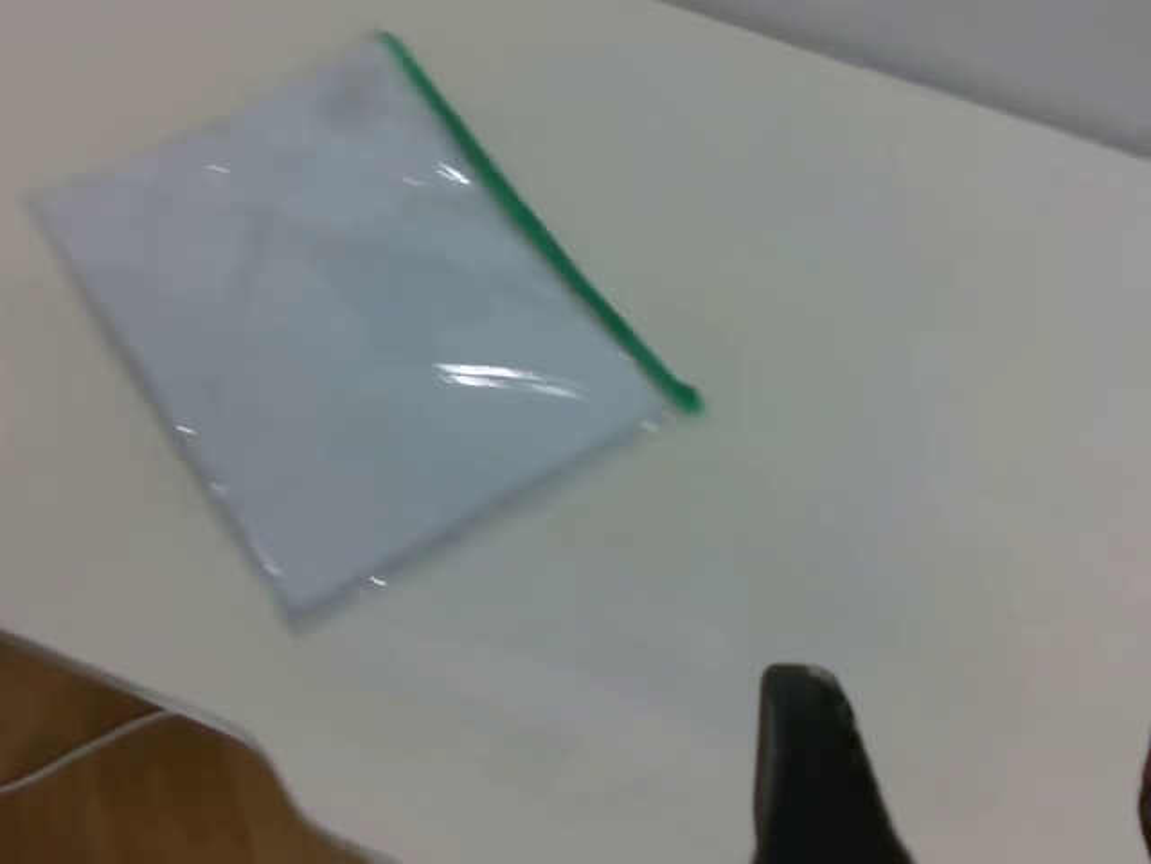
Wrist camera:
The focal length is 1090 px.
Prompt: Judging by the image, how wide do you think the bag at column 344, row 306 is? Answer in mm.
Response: about 219 mm

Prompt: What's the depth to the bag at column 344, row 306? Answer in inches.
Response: about 21.6 in

